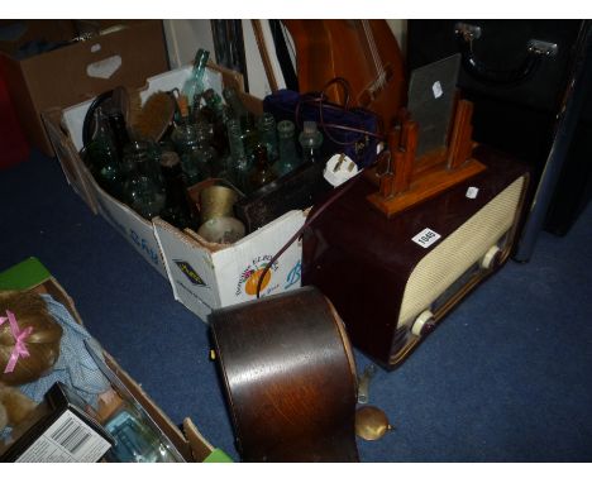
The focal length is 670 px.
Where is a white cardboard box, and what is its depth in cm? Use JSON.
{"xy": [178, 248], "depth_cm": 112.5}
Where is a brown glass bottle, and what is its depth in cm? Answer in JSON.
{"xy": [261, 168], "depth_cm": 122.9}
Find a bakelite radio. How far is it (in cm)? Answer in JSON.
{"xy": [414, 237], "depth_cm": 99.5}
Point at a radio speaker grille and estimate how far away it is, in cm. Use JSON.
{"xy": [459, 252], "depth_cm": 106.5}
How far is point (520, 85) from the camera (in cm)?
116.3
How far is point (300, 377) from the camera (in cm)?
92.3
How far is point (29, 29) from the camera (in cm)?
174.3
